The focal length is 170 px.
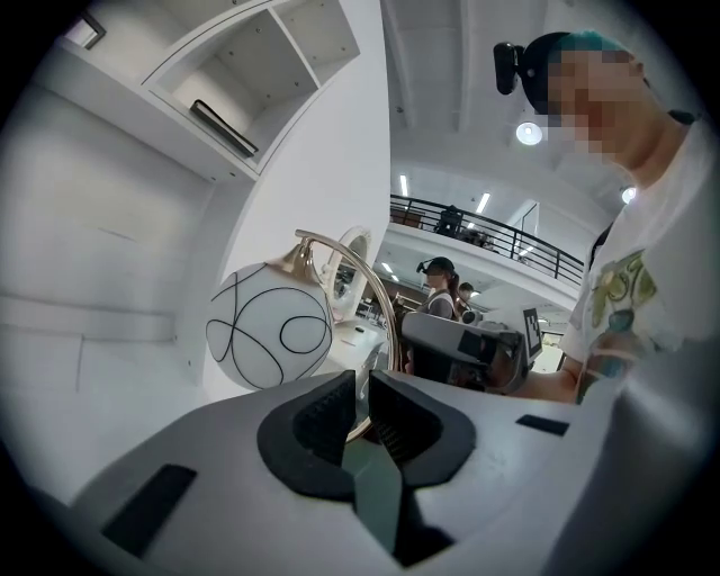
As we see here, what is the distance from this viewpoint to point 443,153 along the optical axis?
358.5 cm

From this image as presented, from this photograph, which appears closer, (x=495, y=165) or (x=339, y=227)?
(x=339, y=227)

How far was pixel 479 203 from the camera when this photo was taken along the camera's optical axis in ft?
13.78

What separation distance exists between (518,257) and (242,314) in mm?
5132

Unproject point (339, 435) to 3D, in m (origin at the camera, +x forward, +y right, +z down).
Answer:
(0.085, -0.014, 0.092)

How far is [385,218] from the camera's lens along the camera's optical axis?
1.88 meters

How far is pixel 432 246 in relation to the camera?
3.55 m

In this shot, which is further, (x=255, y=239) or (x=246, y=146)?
(x=255, y=239)

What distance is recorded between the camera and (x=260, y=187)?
30.8 cm

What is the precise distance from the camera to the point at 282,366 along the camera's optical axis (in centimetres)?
11.5

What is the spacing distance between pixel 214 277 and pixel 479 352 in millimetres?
463

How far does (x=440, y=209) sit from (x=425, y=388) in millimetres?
4793

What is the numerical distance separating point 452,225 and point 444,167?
1.81m

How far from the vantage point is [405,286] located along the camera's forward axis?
5581 millimetres

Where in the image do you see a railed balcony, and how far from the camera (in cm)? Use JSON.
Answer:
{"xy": [483, 231], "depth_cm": 360.1}

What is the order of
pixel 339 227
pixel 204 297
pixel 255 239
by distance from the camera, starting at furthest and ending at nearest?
pixel 339 227 → pixel 255 239 → pixel 204 297

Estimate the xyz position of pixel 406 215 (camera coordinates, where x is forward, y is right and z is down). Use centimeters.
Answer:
(402.2, 115.0, -180.8)

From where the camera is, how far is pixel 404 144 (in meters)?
3.81
